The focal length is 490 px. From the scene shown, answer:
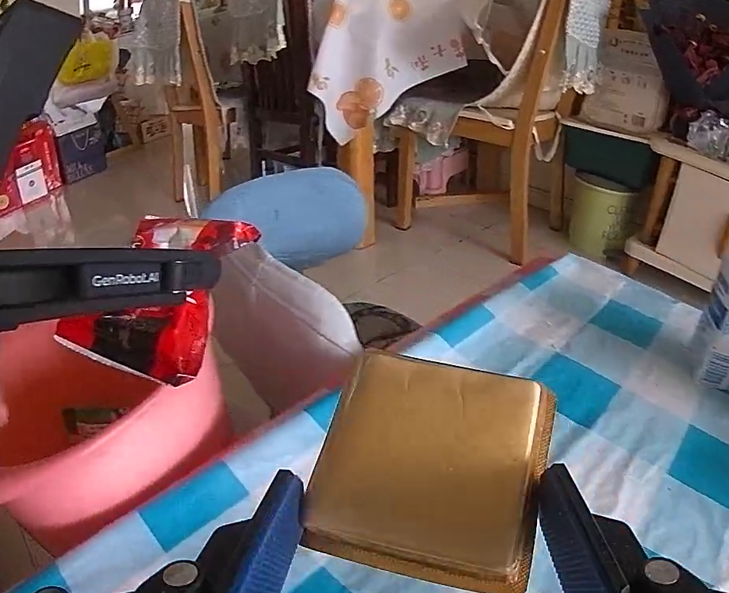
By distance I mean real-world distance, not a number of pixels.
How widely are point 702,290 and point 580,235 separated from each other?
0.435 m

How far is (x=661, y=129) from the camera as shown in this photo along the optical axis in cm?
119.3

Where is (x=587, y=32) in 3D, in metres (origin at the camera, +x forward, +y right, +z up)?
(1.057, 0.559, 0.724)

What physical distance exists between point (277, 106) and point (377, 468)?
1.523m

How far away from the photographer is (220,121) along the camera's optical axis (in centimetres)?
161.4

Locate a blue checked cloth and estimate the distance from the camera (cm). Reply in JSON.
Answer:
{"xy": [705, 471], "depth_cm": 22.7}

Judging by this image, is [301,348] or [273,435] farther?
[301,348]

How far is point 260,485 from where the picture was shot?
0.778 ft

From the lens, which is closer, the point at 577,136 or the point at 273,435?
the point at 273,435

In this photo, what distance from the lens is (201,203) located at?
1.890 metres

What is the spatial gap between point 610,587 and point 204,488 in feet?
0.717

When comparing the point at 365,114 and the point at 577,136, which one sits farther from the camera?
the point at 577,136

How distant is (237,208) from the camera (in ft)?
1.932

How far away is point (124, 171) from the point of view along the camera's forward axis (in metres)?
2.564

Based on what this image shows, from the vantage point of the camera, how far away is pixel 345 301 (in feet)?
4.138

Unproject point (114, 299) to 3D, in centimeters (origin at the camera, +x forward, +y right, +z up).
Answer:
(13.3, -7.6, 0.1)

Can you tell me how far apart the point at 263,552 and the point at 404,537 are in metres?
0.033

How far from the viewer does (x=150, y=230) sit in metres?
0.243
